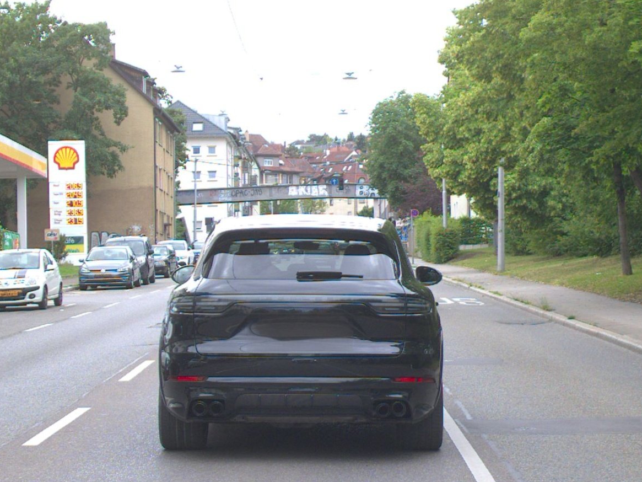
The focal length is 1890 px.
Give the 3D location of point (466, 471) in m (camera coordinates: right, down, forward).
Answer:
(0.95, 1.50, 12.30)

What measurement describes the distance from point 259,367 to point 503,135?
50.6 metres

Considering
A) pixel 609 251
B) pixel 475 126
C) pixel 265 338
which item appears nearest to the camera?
pixel 265 338

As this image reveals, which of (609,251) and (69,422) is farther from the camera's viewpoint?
(609,251)

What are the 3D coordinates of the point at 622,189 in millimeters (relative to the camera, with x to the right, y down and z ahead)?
(8856, -1492, 55300)

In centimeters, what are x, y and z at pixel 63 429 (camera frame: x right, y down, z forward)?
(-202, 147, 1482)

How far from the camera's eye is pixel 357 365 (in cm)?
1210

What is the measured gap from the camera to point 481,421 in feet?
51.9

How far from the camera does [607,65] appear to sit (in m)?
39.5

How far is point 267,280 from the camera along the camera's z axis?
1222 centimetres

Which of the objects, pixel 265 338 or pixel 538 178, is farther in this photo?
pixel 538 178

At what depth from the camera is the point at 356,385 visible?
12.1 meters

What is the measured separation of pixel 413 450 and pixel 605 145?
3351 cm

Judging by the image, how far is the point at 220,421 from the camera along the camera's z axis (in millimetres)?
12225

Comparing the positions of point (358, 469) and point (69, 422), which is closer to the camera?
point (358, 469)

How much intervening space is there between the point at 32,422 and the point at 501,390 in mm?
5387

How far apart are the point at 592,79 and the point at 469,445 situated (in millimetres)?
29030

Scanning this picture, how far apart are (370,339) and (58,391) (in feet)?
24.5

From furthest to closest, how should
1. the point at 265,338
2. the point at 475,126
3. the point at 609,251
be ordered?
the point at 475,126 > the point at 609,251 > the point at 265,338

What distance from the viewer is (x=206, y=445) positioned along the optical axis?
12773 mm

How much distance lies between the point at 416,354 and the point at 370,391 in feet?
1.28

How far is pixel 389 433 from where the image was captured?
40.5 ft

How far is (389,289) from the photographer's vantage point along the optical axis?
12147mm
